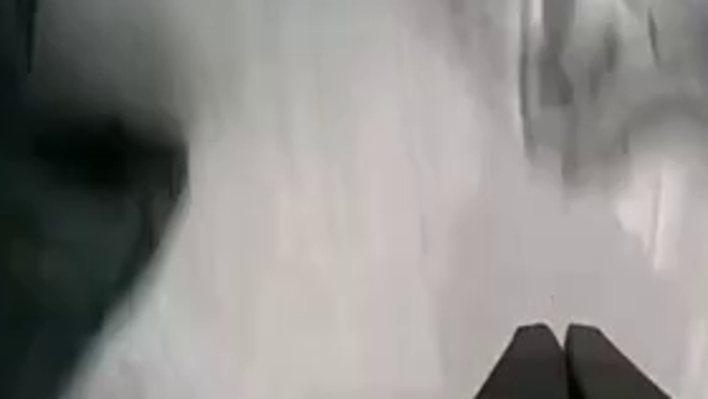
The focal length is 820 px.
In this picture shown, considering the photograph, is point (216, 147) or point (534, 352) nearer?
point (534, 352)

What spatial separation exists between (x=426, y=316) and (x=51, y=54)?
0.281 ft

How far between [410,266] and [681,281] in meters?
0.057

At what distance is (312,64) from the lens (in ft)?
0.441

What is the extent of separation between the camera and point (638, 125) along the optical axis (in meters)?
0.140

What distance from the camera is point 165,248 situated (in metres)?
0.161

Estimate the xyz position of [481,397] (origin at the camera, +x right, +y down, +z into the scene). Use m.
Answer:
(0.013, 0.020, 0.081)

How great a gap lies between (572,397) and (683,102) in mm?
76

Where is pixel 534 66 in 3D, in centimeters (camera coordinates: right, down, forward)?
(3.0, -2.2, 13.4)

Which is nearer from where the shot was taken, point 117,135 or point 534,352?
point 534,352

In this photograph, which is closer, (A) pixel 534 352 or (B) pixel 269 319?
(A) pixel 534 352

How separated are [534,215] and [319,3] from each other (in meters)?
0.057

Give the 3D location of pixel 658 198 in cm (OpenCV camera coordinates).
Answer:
(5.8, 0.0, 15.0)

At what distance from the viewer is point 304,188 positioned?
0.151 m

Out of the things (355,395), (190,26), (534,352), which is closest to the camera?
(534,352)

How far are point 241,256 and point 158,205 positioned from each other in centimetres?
2.3

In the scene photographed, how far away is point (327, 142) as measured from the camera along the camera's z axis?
0.144 metres

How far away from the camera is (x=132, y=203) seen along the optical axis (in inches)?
5.52

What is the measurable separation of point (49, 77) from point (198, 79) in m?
0.023

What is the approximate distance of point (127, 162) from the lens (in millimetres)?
141

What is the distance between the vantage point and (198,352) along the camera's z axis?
0.593 ft

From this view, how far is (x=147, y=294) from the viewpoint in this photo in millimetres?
170

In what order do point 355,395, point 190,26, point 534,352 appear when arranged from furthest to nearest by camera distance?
1. point 355,395
2. point 190,26
3. point 534,352
